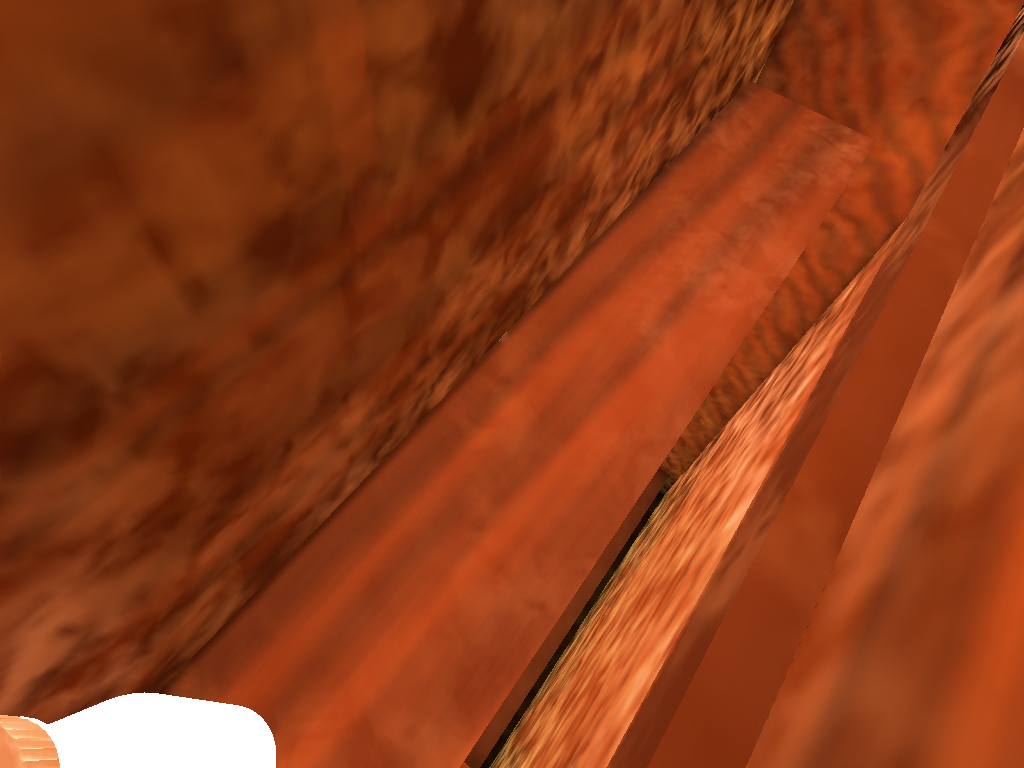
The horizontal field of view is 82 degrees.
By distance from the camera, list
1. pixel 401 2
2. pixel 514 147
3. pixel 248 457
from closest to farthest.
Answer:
1. pixel 401 2
2. pixel 248 457
3. pixel 514 147

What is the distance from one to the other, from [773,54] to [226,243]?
2.300 ft

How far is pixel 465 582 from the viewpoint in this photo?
0.358 m

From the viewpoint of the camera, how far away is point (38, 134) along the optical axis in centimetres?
12.3

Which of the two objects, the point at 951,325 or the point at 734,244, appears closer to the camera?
the point at 951,325

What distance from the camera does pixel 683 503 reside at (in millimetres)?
963

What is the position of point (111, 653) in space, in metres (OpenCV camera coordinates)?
(-0.174, 0.117, 0.257)

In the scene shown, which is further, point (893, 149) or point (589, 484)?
point (893, 149)

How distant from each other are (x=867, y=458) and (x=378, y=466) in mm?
286

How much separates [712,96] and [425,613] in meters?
0.525

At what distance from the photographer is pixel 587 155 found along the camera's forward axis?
1.267 ft

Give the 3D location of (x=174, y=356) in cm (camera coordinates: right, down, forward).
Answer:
(-10.8, -0.9, 18.9)

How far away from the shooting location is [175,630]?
0.958 ft

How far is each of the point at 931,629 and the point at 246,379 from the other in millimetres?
239

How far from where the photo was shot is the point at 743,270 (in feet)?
1.680

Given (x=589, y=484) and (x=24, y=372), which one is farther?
(x=589, y=484)

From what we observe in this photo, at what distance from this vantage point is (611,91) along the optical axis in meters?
0.359

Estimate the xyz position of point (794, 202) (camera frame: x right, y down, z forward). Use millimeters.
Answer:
(269, -173, 564)

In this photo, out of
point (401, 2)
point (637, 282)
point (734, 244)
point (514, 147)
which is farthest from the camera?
point (734, 244)

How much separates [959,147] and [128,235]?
1.226 ft

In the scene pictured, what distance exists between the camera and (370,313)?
0.274 meters

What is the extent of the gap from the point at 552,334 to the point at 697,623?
0.297m

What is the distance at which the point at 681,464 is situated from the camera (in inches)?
53.25
